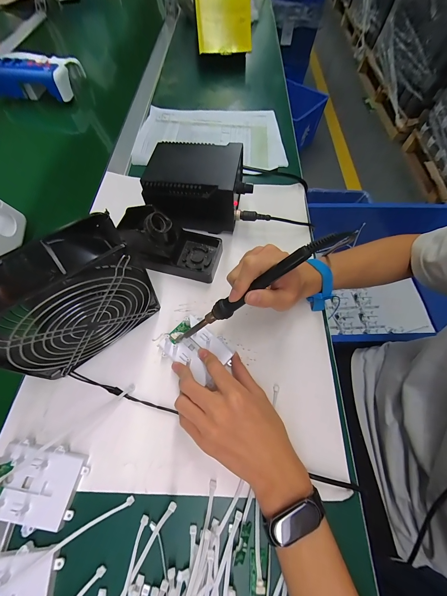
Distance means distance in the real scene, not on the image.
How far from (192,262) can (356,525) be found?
370 mm

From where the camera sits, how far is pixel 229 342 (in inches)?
12.58

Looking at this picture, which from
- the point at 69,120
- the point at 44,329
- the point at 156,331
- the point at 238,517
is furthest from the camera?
the point at 69,120

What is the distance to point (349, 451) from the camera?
272mm

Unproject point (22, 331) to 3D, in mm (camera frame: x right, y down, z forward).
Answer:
(-161, 27, 188)

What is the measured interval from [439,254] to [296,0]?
69.99 inches

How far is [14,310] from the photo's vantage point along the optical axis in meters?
0.173

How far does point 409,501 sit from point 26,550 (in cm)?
47.7

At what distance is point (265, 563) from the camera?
0.730 ft

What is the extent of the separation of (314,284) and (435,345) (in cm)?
18.9

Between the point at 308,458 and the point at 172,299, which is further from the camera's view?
the point at 172,299

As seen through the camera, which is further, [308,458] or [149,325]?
[149,325]

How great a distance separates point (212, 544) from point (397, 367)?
15.43 inches

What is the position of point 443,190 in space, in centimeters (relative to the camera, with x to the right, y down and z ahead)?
(115.8, -56.6, 123.2)

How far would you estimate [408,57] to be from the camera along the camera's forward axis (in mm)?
1342

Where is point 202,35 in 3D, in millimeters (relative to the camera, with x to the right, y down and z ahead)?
(-56, -687, 612)

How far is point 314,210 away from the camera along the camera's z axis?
26.95 inches

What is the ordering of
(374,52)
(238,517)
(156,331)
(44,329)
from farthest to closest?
(374,52)
(156,331)
(238,517)
(44,329)

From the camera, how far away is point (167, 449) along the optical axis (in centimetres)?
25.9

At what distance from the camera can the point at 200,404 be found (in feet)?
0.771

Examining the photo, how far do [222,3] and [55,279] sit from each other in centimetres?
80.3

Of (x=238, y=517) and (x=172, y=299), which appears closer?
(x=238, y=517)

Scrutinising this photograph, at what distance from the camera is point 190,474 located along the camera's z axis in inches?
9.81
